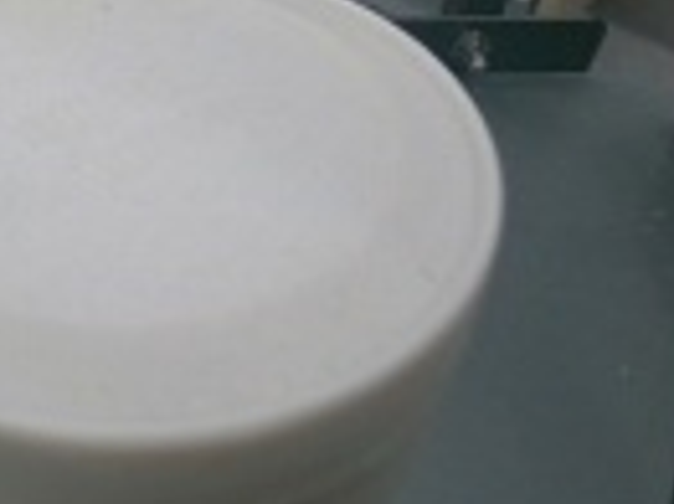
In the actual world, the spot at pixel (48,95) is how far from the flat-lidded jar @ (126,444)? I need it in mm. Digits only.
31

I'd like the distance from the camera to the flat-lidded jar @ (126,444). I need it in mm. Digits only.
64

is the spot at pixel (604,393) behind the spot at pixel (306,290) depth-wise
yes

